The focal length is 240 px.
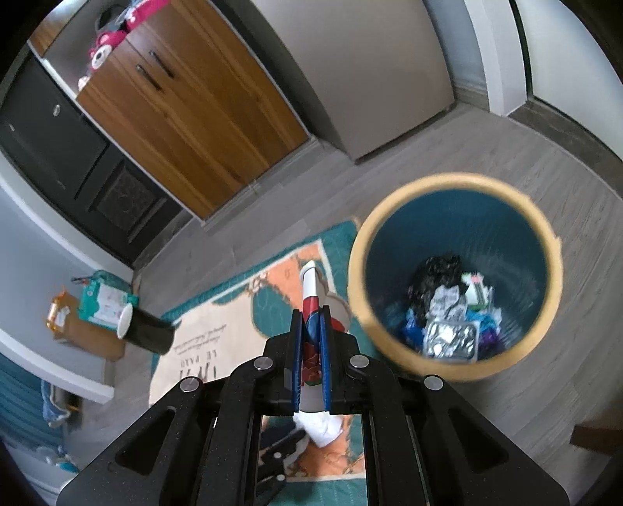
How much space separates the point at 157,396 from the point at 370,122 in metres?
0.969

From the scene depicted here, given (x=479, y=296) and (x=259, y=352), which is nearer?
(x=259, y=352)

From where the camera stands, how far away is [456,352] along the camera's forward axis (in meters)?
0.300

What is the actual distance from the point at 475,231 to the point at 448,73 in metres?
0.789

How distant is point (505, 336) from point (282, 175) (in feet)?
3.153

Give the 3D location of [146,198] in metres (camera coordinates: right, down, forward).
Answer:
(-1.090, -0.386, 1.269)

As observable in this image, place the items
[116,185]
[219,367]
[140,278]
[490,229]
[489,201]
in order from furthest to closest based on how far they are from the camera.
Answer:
1. [140,278]
2. [116,185]
3. [219,367]
4. [490,229]
5. [489,201]

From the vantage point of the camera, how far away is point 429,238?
1.174 ft

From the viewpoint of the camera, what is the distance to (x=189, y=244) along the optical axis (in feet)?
3.780

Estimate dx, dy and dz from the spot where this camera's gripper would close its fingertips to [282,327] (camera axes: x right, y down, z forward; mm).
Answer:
(-42, 62, 196)

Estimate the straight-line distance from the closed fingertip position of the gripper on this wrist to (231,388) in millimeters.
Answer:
69

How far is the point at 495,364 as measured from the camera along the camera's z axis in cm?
15.0

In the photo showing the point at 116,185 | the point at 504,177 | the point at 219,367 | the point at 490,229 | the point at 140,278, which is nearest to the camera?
the point at 490,229

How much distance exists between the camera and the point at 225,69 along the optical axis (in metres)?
0.605

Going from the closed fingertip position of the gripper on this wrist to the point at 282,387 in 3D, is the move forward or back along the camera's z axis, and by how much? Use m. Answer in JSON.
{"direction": "back", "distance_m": 0.057}

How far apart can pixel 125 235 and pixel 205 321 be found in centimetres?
151.1

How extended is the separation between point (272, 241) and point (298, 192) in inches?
8.79

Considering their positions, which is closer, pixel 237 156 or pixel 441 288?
pixel 441 288

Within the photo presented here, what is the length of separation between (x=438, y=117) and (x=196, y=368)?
3.681 ft

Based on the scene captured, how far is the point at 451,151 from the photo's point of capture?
63.5 cm

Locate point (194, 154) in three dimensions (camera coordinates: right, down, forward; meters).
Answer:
(-0.452, -0.396, 0.782)

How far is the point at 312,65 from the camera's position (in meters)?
0.517

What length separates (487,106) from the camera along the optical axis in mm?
625

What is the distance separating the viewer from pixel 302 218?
801mm

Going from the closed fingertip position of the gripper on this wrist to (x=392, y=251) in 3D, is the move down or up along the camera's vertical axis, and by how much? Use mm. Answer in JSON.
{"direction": "up", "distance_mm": 46}

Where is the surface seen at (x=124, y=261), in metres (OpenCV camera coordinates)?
(-1.464, 0.034, 1.452)

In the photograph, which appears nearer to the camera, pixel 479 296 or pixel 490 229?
pixel 490 229
